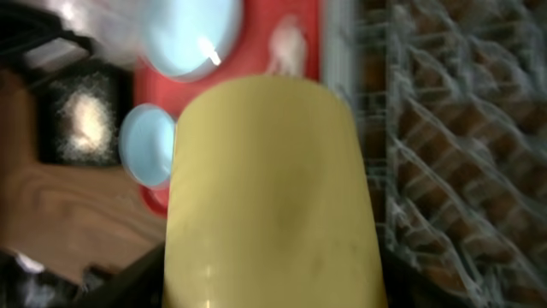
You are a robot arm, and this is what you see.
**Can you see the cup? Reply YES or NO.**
YES

